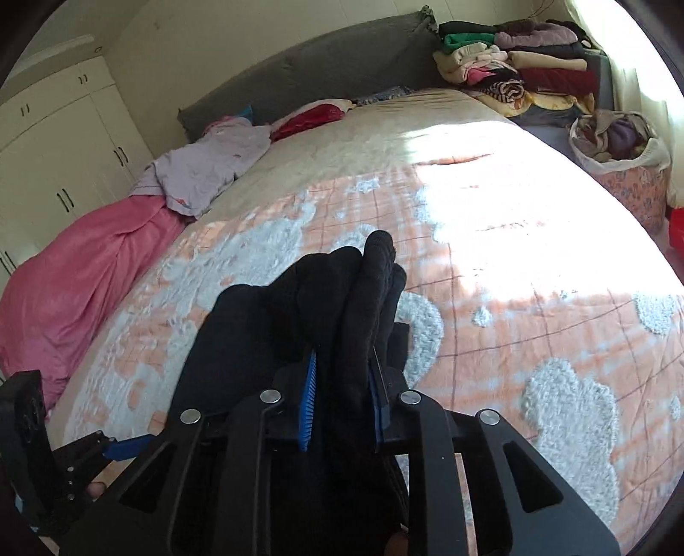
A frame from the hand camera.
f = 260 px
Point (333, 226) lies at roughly 37.7 cm from the camera.
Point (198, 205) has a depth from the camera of 74.7 cm.
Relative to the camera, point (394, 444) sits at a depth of 6.2 cm.
